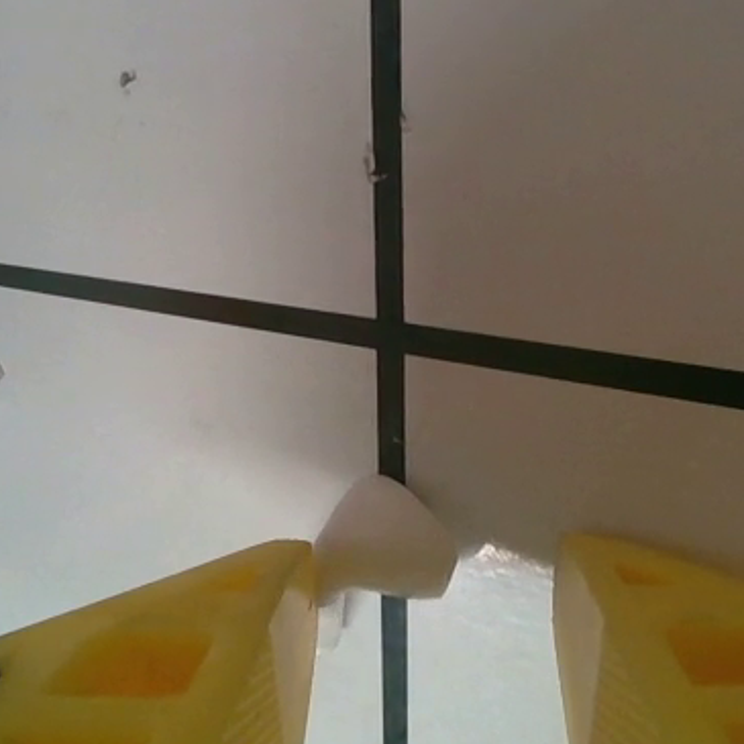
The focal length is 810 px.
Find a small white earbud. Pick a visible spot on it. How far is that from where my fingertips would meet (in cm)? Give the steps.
Where the fingertips would meet: at (435, 578), depth ≈ 9.3 cm
Small white earbud: at (388, 541), depth ≈ 10.0 cm
Ahead = object depth - fingertip depth = 10.0 - 9.3 = 0.7 cm
Right of the fingertips ≈ -0.6 cm
Down from the fingertips ≈ -0.2 cm
Total distance = √(ahead² + right² + down²) = √(0.7² + (-0.6)² + (-0.2)²) = 0.9 cm
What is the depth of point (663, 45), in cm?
7.7
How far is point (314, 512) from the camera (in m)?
0.111
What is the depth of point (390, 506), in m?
0.101
